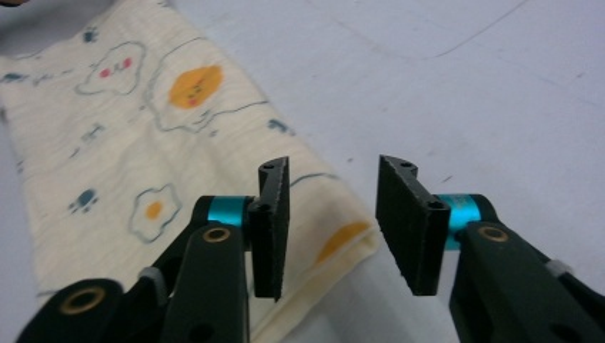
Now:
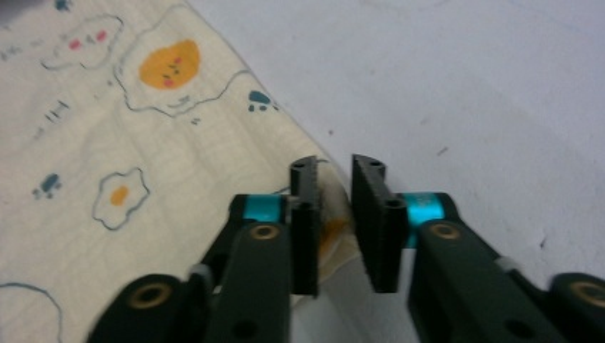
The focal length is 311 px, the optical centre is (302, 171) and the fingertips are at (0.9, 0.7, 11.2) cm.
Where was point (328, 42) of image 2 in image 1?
[345, 82]
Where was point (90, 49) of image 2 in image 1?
[120, 76]
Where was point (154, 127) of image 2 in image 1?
[182, 145]
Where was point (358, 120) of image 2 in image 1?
[375, 151]
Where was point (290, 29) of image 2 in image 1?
[310, 69]
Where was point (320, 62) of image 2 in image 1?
[338, 99]
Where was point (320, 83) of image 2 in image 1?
[338, 117]
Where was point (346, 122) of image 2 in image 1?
[363, 151]
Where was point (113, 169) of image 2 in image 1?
[147, 186]
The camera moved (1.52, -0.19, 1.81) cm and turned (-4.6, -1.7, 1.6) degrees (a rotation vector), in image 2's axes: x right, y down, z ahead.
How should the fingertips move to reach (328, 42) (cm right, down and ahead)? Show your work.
Same point in image 1: (345, 82)
Lens distortion: small
With the camera's turn undone = (345, 82) rotated by (4.6, 1.7, -1.6) degrees = (353, 52)
Disparity in x = 353 - 328 = 25 px
Pixels from centre = 353 - 302 = 51 px
Depth = (focal length * move right - pixels from centre * move ahead) / disparity = (311 * 1.52 - 51 * 1.81) / 25 = (472.72 - 92.31) / 25 = 380.41 / 25 = 15.2 cm
Right of the camera = (x - centre x) * depth / focal length = (328 - 302) * 15.2 / 311 = 1.3 cm
Down from the camera = (y - centre y) * depth / focal length = (42 - 171) * 15.2 / 311 = -6.3 cm
Offset = (right, down, depth) - fingertips = (1.3, -6.3, 15.2) - (0.9, 0.7, 11.2) = (0.4, -7.0, 4.0) cm
Would closing now pinch that exact spot? no
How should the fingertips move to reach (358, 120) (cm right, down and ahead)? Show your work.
Same point in image 1: (375, 151)
Lens distortion: small
With the camera's turn undone = (375, 151) rotated by (4.6, 1.7, -1.6) degrees = (385, 123)
Disparity in x = 385 - 358 = 27 px
Pixels from centre = 385 - 302 = 83 px
Depth = (focal length * move right - pixels from centre * move ahead) / disparity = (311 * 1.52 - 83 * 1.81) / 27 = (472.72 - 150.23) / 27 = 322.49 / 27 = 11.9 cm
Right of the camera = (x - centre x) * depth / focal length = (358 - 302) * 11.9 / 311 = 2.1 cm
Down from the camera = (y - centre y) * depth / focal length = (120 - 171) * 11.9 / 311 = -2.0 cm
Offset = (right, down, depth) - fingertips = (2.1, -2.0, 11.9) - (0.9, 0.7, 11.2) = (1.2, -2.7, 0.7) cm
Would closing now pinch that exact spot? no
